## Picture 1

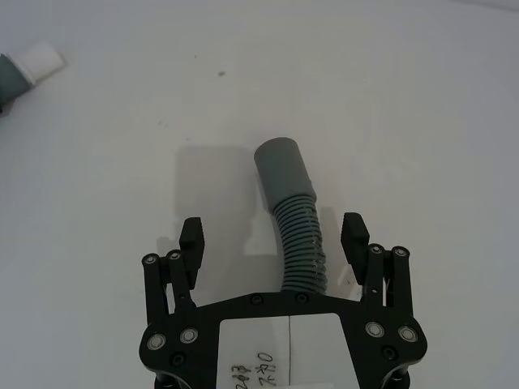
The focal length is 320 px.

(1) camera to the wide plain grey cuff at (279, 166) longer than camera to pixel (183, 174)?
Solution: no
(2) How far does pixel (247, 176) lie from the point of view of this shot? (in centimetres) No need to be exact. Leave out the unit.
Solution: 20
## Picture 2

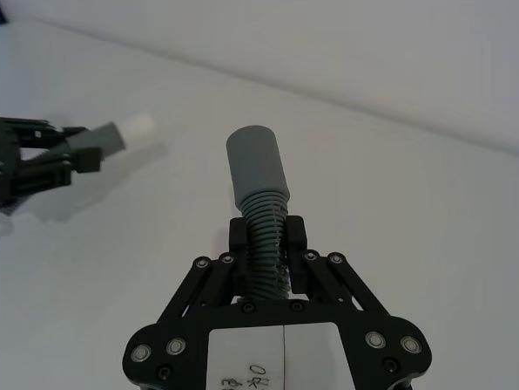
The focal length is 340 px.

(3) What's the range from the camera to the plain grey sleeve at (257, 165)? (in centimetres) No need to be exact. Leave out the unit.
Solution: 19
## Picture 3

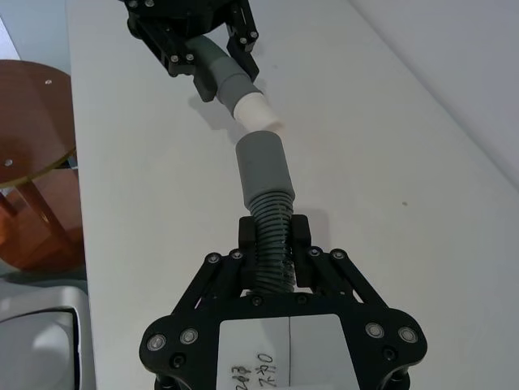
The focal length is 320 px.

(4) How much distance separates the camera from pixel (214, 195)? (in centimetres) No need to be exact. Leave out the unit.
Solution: 35
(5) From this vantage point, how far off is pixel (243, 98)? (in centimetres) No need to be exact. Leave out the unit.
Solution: 21
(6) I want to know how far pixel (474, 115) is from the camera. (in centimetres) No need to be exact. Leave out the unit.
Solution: 42
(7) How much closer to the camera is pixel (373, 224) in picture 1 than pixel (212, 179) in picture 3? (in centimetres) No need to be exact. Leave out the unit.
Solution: 17
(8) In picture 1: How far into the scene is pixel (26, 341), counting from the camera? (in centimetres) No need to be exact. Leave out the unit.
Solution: 17
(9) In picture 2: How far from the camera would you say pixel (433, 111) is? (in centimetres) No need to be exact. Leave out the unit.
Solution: 40
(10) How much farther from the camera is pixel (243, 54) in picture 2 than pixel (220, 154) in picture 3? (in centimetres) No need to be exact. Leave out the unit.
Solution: 8
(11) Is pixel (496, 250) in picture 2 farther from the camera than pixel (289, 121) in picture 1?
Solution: yes
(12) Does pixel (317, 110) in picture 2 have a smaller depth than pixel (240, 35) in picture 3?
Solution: no
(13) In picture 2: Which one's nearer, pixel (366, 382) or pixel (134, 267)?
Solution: pixel (366, 382)
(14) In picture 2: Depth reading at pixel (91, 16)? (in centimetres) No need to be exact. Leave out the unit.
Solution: 51
